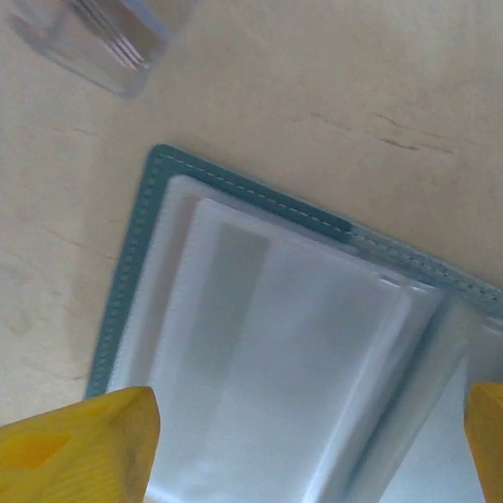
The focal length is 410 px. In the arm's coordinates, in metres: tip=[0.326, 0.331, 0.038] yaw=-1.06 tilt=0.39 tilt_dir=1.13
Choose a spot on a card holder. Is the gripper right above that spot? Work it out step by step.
Card holder: at (310, 350)
Spot straight below the gripper: (321, 385)
Offset right in the picture ≈ -0.003 m
Offset up in the picture ≈ 0.010 m
Picture right, in the arm's axes = (cos(yaw), sin(yaw)) = (cos(-1.06), sin(-1.06)) = (0.489, -0.872)
Picture up, in the arm's axes = (-sin(yaw), cos(yaw)) = (0.872, 0.489)
Move = offset right × picture right + offset up × picture up = -0.003 × (0.489, -0.872) + 0.010 × (0.872, 0.489) = (0.007, 0.008) m
Target = tip + move = (0.326, 0.331) + (0.007, 0.008) = (0.333, 0.339) m
Length of the move = √(0.007² + 0.008²) = 0.011 m
Lined up (within 0.02 m)? 0.011 < 0.02, so yes
